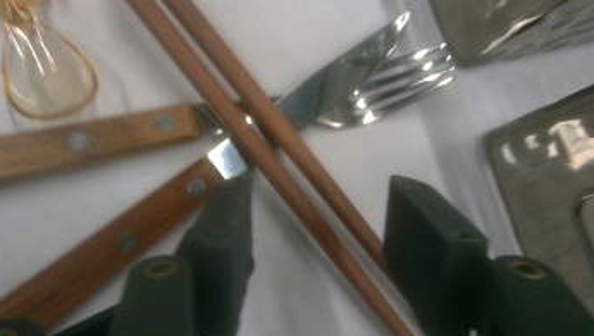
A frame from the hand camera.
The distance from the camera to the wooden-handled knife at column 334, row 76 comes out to 154 millimetres.
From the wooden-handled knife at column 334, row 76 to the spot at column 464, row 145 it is 67 millimetres.
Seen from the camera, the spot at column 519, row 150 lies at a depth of 153 millimetres.
